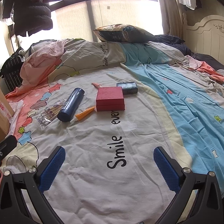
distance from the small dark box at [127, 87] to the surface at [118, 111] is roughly 91 mm
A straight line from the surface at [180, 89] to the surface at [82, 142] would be 364 mm long.
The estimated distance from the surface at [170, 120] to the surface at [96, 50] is 532 mm.
